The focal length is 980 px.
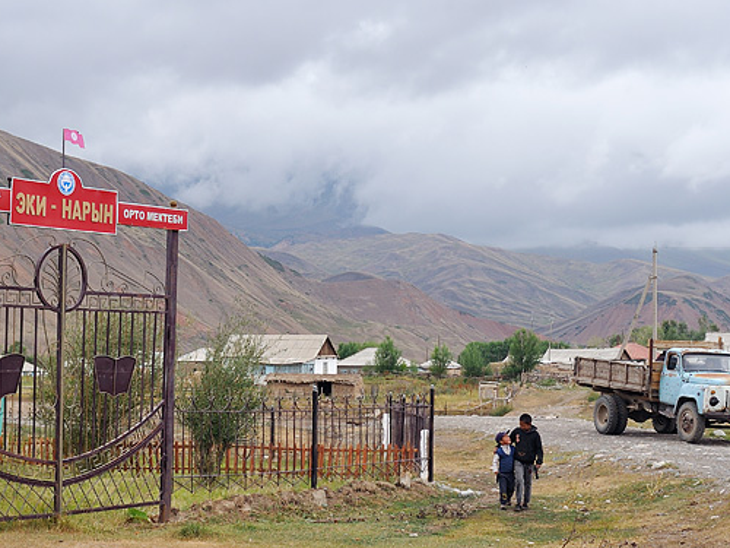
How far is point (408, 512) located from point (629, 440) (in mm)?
13253

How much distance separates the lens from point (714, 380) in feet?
84.8

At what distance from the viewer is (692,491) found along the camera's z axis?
16971mm

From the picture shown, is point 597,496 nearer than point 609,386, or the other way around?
point 597,496

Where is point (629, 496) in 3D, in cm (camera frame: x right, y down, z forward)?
(492, 412, 1795)

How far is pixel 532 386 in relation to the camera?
6643 cm

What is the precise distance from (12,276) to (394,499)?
7581mm

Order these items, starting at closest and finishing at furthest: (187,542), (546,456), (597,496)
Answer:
(187,542), (597,496), (546,456)

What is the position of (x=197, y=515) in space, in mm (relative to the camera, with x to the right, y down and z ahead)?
(-2421, 3493, 14147)

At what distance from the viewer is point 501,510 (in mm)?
16278

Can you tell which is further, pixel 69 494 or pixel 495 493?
pixel 495 493

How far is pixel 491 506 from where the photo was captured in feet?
55.4

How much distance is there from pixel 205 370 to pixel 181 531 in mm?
7025

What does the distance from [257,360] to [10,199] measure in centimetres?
826

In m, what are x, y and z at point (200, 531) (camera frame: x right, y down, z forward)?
(-2.19, 3.44, 13.04)

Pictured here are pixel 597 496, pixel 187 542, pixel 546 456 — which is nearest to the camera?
pixel 187 542

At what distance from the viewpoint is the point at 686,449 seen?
77.6 feet

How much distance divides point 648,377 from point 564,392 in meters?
29.1

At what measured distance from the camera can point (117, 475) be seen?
17863 millimetres

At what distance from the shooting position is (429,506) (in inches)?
657

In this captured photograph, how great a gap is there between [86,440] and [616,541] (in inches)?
343

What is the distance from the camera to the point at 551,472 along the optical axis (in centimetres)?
2265

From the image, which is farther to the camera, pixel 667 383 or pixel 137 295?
pixel 667 383
